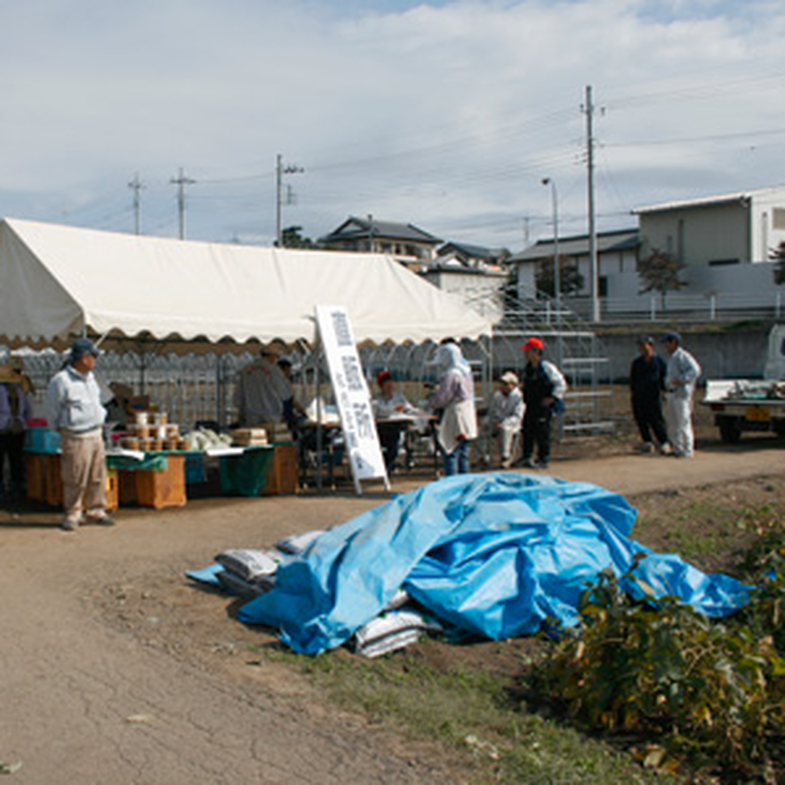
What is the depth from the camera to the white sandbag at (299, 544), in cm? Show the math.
Edge pixels: (274, 547), (325, 532)
Real size across the line of sight ≈ 41.4 cm
Size in pixels = √((325 - 274)² + (547 - 532)²) = 53 px
Focal length ≈ 920 px
Depth = focal length × real size / size in pixels = 920 × 41.4 / 53 = 718.6 cm
